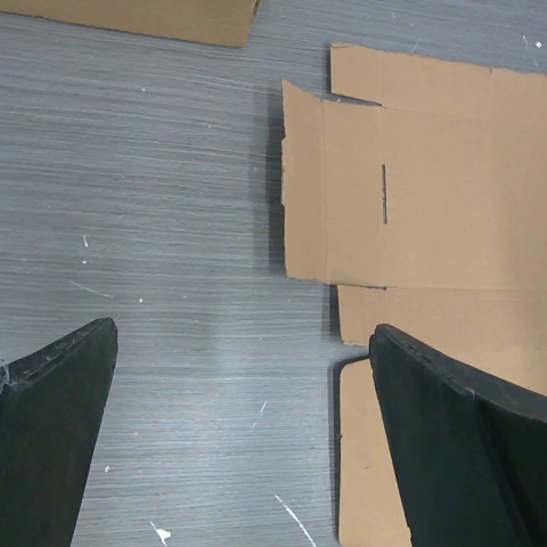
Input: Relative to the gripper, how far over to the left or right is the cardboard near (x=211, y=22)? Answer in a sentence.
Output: The left/right gap between the gripper fingers and the cardboard near (x=211, y=22) measures 29 mm left.
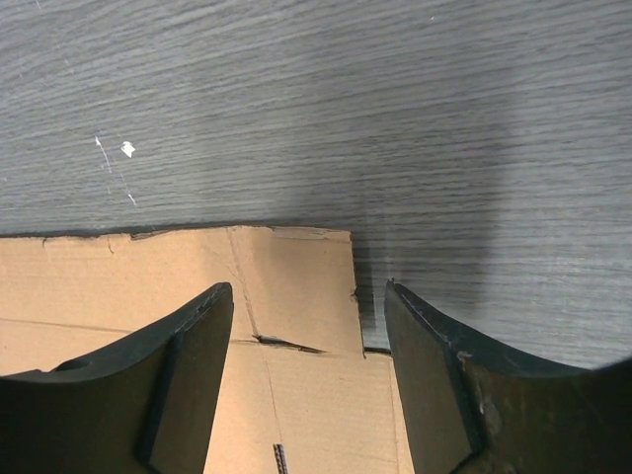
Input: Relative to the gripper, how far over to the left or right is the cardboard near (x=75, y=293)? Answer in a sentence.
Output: The left/right gap between the gripper fingers and the cardboard near (x=75, y=293) measures 139 mm left.
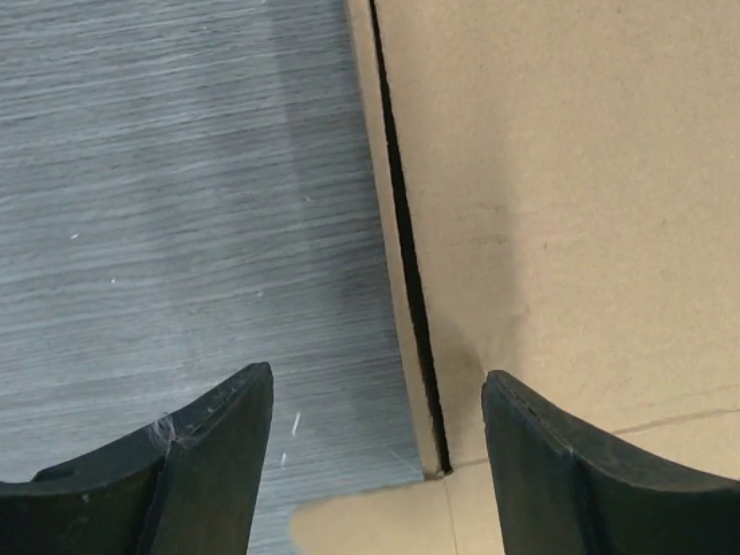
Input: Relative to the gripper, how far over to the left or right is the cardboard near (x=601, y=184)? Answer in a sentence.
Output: The left/right gap between the gripper fingers and the cardboard near (x=601, y=184) measures 83 mm right.
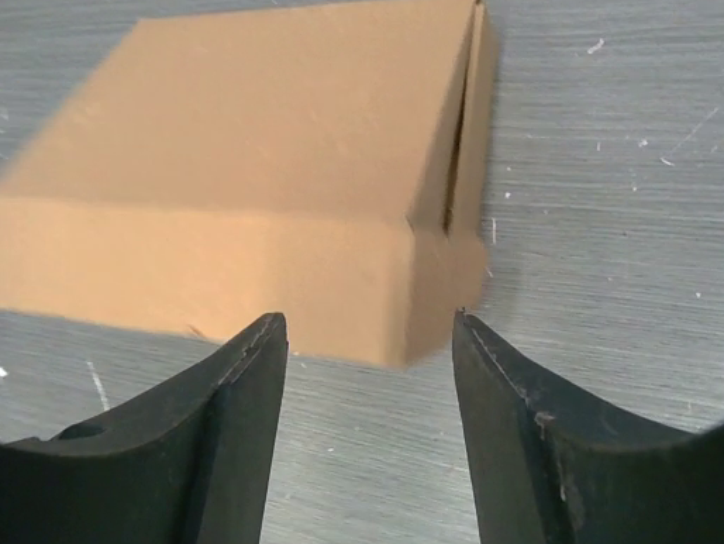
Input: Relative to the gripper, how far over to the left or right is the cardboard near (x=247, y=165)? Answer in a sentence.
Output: The left/right gap between the gripper fingers and the cardboard near (x=247, y=165) measures 60 mm left.
